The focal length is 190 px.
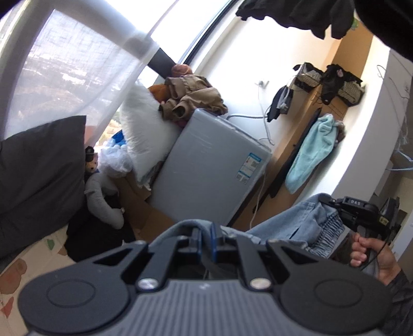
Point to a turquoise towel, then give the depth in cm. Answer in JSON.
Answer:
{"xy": [312, 150], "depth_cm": 93.3}

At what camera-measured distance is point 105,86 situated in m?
0.67

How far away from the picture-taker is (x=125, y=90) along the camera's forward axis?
0.76m

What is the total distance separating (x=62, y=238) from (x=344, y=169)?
1.21 meters

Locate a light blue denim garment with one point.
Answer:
(296, 222)

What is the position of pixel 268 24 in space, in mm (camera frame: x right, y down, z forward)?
(496, -1231, 1040)

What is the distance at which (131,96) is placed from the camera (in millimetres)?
811

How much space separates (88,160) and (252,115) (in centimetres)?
103.3

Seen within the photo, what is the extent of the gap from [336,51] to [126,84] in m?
1.25

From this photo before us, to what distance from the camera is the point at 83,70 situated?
521 millimetres

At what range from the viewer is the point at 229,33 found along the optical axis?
1136mm

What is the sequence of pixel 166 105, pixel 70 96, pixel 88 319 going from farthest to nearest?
1. pixel 166 105
2. pixel 70 96
3. pixel 88 319

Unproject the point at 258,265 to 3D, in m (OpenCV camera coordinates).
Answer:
(0.021, 0.034, 0.071)

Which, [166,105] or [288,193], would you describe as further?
[288,193]

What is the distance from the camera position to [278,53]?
107.5cm

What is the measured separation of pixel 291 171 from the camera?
1014 millimetres

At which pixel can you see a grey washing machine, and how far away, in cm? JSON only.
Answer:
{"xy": [206, 165], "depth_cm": 90.3}

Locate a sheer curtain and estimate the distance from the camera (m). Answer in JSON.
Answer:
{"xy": [77, 77], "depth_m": 0.518}

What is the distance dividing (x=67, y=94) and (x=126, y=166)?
0.45 meters

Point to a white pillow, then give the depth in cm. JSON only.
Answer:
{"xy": [144, 129], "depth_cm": 84.5}

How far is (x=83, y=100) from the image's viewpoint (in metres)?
0.61

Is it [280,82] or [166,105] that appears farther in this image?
[280,82]
